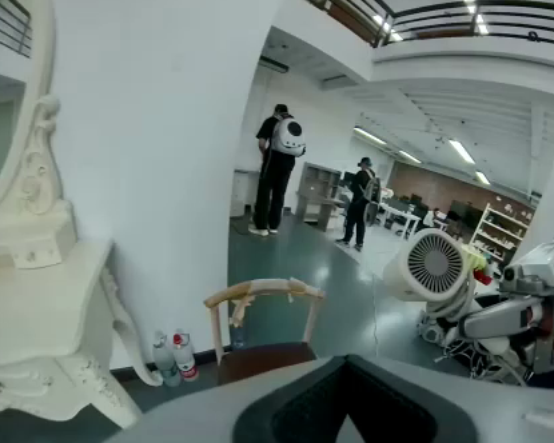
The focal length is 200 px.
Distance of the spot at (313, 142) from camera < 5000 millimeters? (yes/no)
yes
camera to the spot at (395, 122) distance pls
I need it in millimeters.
3417
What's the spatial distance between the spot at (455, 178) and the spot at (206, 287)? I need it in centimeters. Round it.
586
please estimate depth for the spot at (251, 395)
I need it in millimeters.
62
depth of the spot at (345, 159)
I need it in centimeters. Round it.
417
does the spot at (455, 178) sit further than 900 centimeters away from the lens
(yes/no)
no
